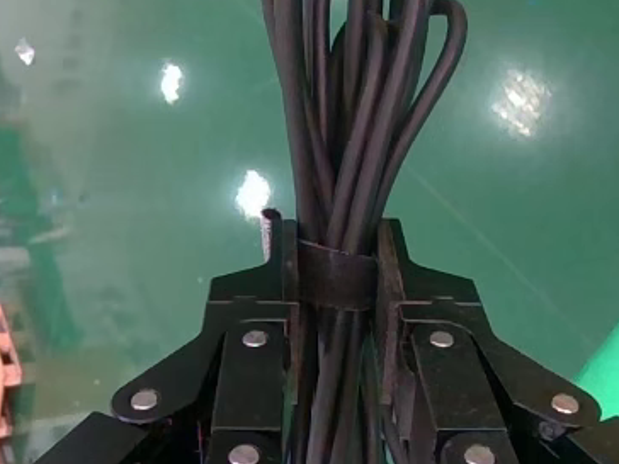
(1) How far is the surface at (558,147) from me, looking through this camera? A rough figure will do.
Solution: 0.50 meters
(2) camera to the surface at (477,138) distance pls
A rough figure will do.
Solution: 0.56 meters
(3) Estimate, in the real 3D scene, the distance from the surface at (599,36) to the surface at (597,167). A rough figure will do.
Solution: 0.08 meters
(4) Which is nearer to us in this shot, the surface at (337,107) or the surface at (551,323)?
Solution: the surface at (337,107)
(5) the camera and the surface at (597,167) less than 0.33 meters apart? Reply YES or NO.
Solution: NO
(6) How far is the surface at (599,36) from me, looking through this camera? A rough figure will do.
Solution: 0.46 meters
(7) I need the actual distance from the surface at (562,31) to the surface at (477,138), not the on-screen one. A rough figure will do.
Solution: 0.10 meters
